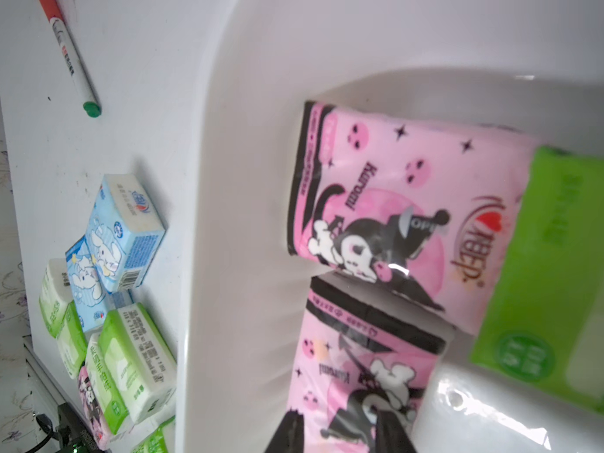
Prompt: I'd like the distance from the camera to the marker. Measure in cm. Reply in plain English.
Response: About 25.5cm from the camera.

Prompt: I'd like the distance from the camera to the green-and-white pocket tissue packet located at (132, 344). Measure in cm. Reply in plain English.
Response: About 22.8cm from the camera.

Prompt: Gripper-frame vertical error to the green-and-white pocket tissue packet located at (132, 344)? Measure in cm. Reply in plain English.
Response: You'd move 6.8cm down.

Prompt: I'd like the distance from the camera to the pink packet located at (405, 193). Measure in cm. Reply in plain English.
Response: About 8.3cm from the camera.

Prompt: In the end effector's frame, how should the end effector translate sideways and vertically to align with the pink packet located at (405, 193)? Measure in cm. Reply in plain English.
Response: Move the gripper 2.0cm right and 6.7cm up.

